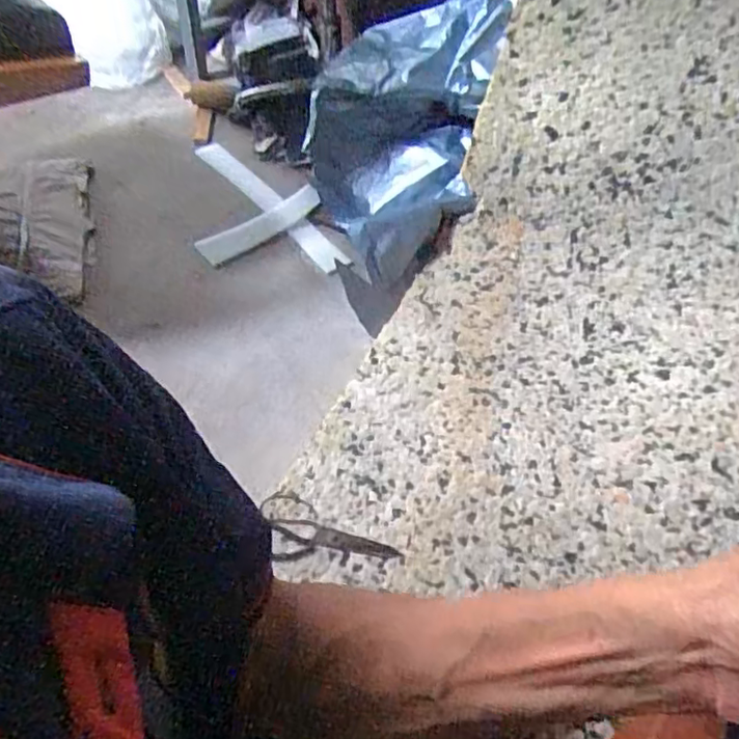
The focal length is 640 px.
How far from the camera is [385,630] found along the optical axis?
341 mm

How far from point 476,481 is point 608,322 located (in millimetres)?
418

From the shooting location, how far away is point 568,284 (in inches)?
48.15

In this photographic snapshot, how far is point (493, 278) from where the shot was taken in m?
1.252

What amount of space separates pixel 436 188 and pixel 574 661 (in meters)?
1.142

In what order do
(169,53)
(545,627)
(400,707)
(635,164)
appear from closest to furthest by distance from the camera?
(545,627), (400,707), (635,164), (169,53)

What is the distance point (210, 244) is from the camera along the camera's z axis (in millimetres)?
1399

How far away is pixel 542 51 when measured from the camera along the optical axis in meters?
1.193

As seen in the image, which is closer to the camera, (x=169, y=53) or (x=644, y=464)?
(x=644, y=464)

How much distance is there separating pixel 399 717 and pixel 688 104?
46.57 inches

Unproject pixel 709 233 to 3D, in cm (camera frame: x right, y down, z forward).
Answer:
(61.6, -24.7, 116.9)

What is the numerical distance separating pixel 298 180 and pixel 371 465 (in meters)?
0.792

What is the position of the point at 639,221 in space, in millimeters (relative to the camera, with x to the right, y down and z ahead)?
(496, -271, 1183)

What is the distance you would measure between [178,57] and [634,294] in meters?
1.409

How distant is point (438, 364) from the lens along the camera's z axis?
3.734 feet

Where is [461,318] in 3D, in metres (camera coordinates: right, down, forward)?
(0.171, -0.096, 1.202)

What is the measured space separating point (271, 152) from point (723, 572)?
152.1cm

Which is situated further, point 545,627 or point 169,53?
point 169,53

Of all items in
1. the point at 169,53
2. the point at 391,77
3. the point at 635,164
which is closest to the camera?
the point at 635,164

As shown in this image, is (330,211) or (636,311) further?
(330,211)

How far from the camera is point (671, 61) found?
115.3cm

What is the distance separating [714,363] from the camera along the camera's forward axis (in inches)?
42.77

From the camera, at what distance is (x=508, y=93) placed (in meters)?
1.193
